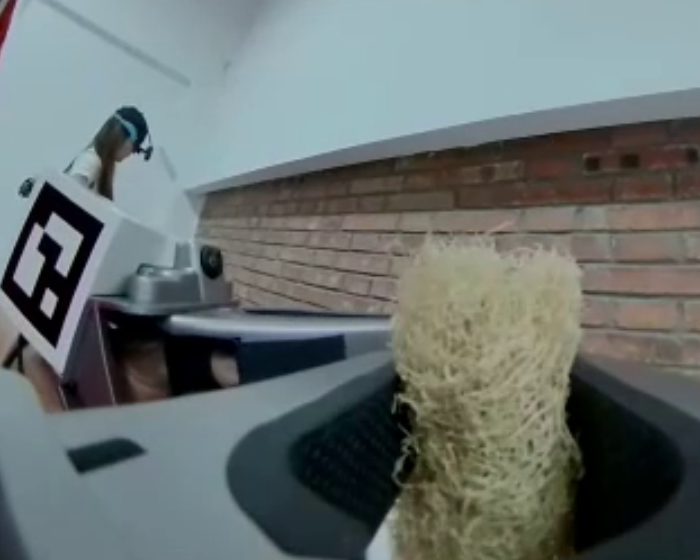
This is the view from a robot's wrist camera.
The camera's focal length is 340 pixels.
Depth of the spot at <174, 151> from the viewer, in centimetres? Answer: 220.4cm
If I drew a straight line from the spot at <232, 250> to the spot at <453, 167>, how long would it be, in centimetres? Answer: 125.9cm
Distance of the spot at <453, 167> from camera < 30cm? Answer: no
